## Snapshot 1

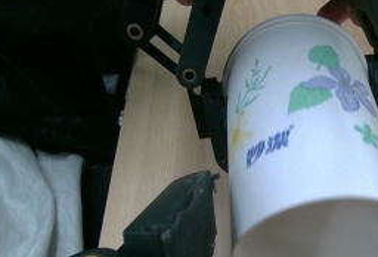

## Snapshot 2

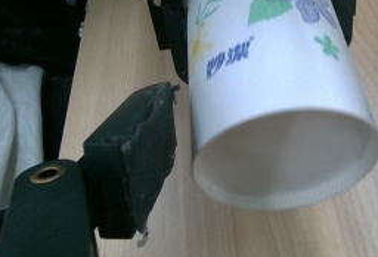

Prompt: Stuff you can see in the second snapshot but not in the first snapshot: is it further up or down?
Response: down

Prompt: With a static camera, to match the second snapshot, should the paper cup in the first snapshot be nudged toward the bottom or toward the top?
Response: toward the top

